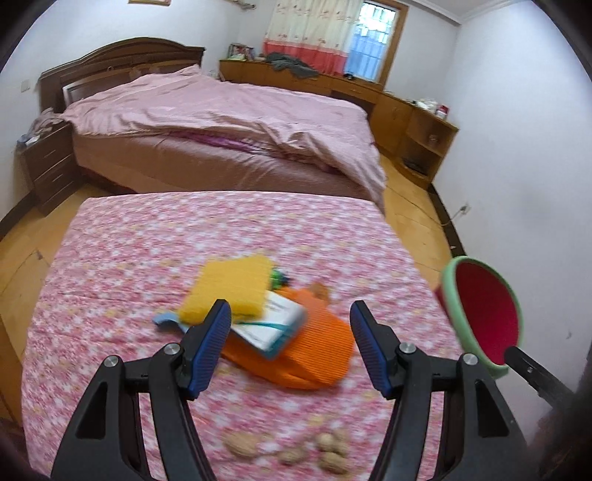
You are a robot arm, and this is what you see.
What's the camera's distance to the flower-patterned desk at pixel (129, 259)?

Approximately 231 millimeters.

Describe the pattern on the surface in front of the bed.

It has a dense, mottled pink and white floral-looking pattern.

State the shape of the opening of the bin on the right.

Round

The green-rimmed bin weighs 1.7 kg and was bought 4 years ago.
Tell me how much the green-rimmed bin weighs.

The green-rimmed bin weighs 1.7 kg.

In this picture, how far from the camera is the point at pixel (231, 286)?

Approximately 189 millimeters.

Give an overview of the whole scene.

A pile of yellow, orange and teal-and-white items sits on a pink and white patterned surface, with two dark gripper fingers with blue pads reaching in from the bottom. Behind it is a bedroom with a bed under a rumpled pink cover, a dark nightstand, and wooden cabinets beneath a curtained window. A green-rimmed bin with a red inside stands on the right.

